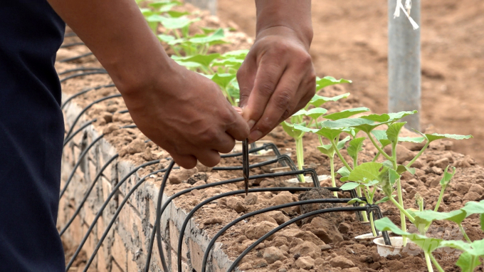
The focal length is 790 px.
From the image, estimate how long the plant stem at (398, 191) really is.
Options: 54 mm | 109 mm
109 mm
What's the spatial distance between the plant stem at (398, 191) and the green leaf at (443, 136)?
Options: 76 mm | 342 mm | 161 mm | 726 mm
76 mm
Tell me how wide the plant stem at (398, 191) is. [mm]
5 mm.
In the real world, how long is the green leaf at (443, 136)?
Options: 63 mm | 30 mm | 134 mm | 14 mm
63 mm
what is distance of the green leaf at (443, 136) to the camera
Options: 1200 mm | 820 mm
820 mm
